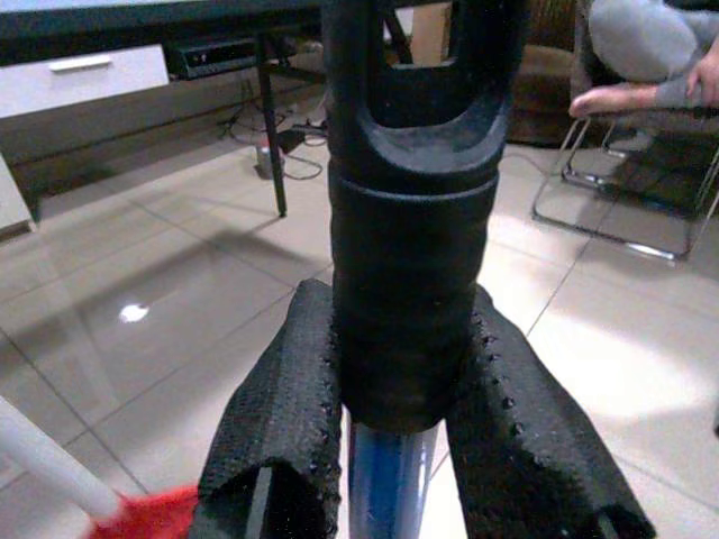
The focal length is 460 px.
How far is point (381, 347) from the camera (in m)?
0.070
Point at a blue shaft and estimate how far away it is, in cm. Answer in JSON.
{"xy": [390, 465], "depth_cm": 9.3}
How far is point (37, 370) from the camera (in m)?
0.936
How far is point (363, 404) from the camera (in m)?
0.080
